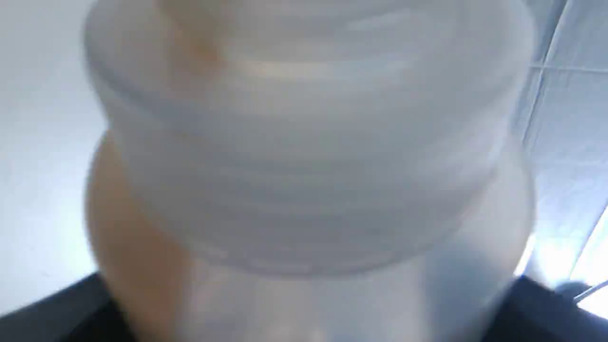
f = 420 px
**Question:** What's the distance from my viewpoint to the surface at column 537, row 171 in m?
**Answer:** It's roughly 1.27 meters from the lens.

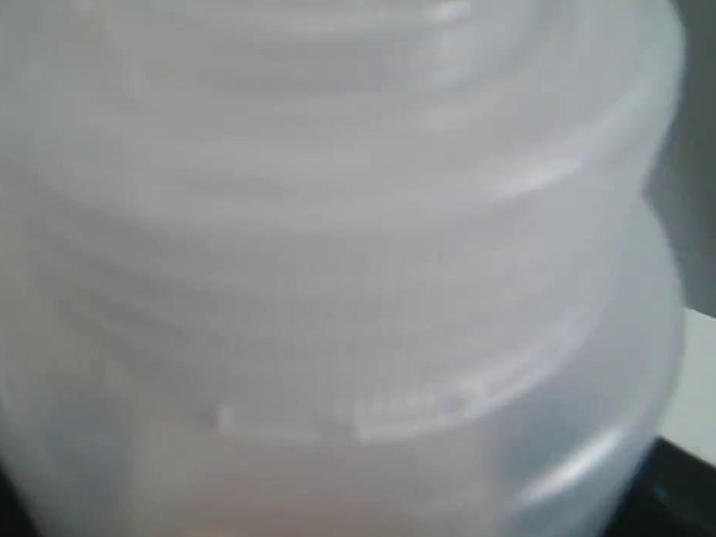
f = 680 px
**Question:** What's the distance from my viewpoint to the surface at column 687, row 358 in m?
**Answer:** It's roughly 0.41 meters from the lens.

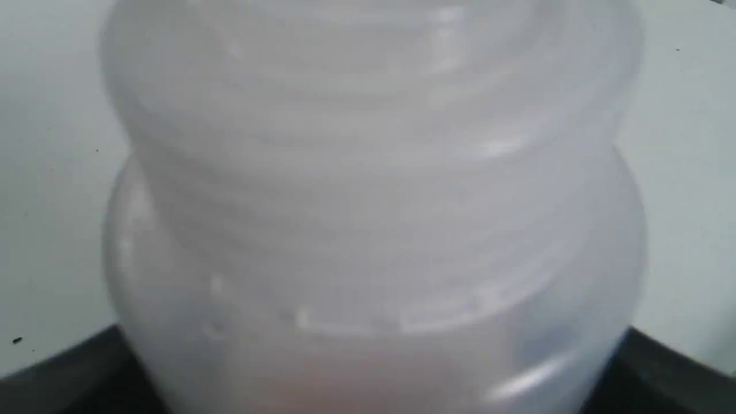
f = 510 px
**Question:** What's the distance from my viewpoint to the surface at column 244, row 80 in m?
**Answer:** It's roughly 0.32 meters from the lens.

